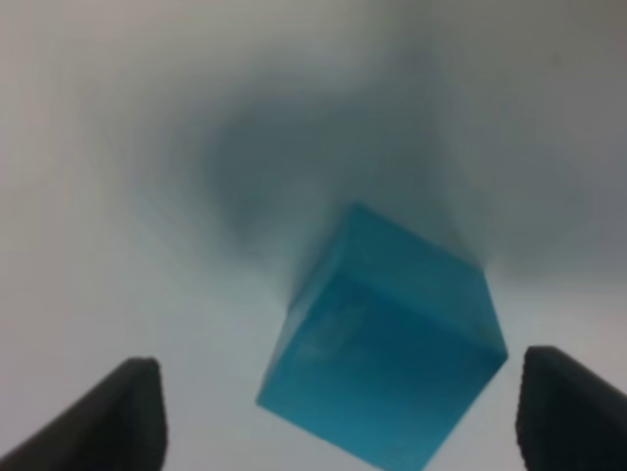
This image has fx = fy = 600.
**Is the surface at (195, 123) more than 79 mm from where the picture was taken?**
yep

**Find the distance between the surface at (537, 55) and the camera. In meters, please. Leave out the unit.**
0.134

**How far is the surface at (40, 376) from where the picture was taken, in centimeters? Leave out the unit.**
18.4

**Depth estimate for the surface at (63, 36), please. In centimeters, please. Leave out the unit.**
15.0

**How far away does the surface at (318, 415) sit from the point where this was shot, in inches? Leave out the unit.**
5.0

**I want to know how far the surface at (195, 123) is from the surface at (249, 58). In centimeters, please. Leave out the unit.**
2.1

